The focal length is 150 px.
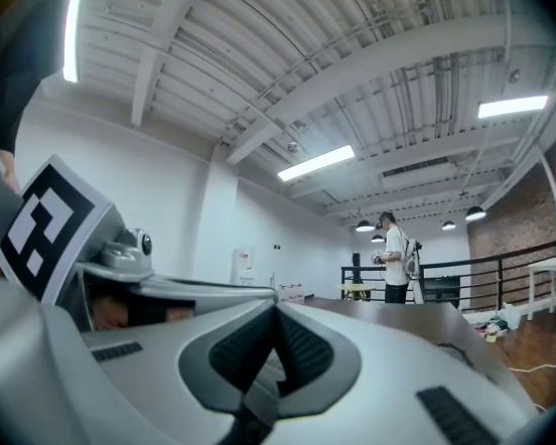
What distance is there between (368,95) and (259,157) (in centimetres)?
228.2

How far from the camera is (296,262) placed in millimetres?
4024

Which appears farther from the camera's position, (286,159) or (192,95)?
(286,159)

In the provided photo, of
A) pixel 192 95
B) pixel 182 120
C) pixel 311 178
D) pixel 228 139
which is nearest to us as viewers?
pixel 192 95

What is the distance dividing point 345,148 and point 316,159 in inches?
17.70

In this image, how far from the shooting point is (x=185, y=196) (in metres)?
2.30

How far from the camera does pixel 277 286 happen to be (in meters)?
3.43

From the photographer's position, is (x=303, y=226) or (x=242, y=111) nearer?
(x=242, y=111)

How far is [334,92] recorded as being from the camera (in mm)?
1286

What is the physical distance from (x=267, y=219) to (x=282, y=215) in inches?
20.95

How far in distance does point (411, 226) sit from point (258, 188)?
5749 millimetres

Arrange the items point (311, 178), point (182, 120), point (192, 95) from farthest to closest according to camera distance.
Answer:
point (311, 178) > point (182, 120) > point (192, 95)

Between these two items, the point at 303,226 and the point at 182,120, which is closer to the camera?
the point at 182,120

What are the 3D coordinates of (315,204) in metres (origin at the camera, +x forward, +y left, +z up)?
(5.083, -1.294, 0.604)

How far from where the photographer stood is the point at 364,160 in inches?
111.84

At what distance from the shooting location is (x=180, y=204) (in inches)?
87.66

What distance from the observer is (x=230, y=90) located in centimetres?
133.3

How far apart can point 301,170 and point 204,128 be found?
6.066ft

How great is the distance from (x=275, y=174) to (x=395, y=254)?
3.15 metres

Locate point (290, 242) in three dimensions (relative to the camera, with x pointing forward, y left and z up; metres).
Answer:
(3.967, -0.334, -0.521)

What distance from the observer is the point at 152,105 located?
157.8 centimetres

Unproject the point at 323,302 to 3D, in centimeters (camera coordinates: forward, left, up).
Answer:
(402.9, -134.6, -233.8)

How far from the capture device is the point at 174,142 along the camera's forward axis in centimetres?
210.3
